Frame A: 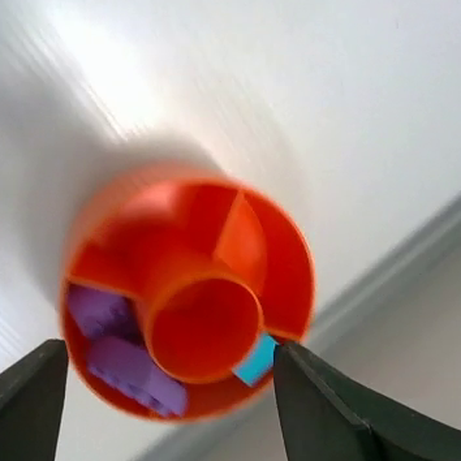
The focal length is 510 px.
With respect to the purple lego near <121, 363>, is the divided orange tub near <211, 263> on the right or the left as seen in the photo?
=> right
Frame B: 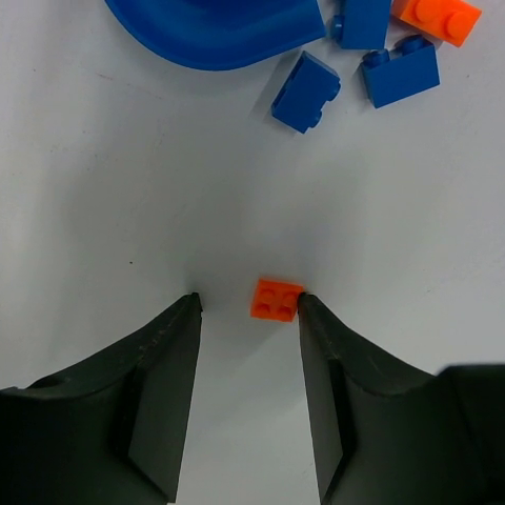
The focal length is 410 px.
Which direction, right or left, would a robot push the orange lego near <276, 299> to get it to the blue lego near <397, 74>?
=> right
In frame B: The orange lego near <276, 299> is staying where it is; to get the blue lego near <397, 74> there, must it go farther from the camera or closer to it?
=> farther
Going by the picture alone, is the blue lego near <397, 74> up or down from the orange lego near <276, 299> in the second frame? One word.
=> up
